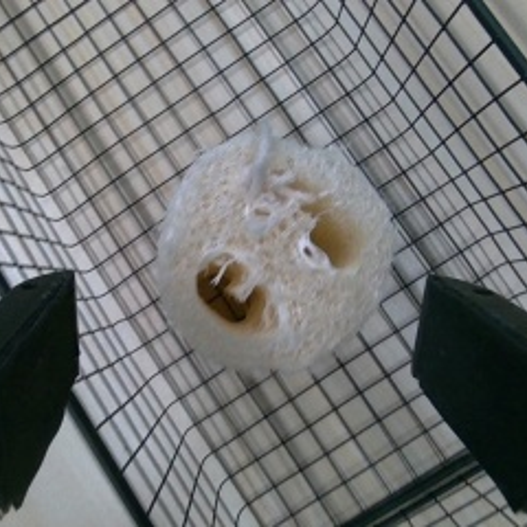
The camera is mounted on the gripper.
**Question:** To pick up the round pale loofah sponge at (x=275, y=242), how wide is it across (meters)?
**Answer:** Roughly 0.058 m.

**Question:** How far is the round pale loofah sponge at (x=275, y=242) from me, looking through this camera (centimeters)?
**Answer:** Roughly 11.9 cm.

